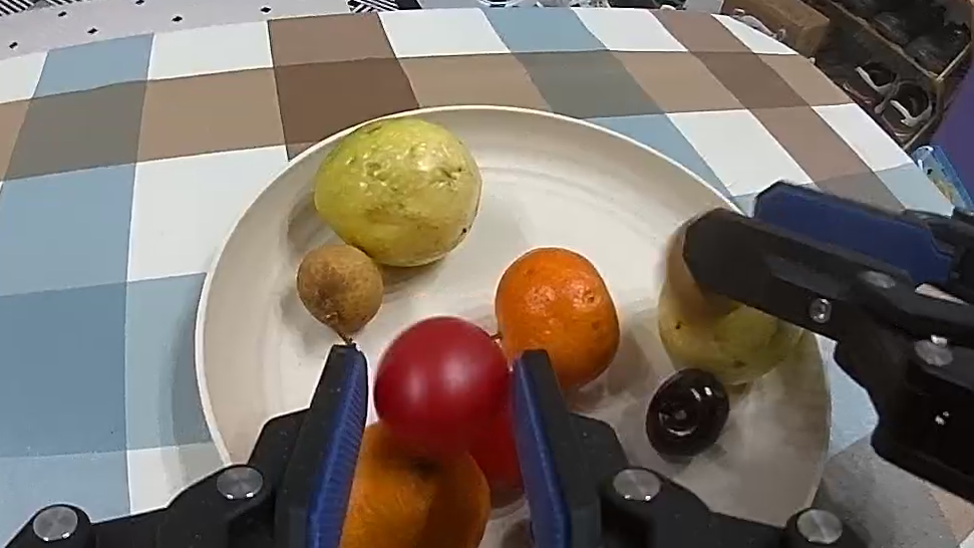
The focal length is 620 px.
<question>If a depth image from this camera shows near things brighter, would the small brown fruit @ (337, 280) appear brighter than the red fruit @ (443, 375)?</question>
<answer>No</answer>
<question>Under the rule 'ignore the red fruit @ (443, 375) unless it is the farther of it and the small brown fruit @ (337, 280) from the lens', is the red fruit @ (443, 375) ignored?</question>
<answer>Yes</answer>
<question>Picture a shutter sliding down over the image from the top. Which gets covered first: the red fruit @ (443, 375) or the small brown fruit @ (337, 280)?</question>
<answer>The small brown fruit</answer>
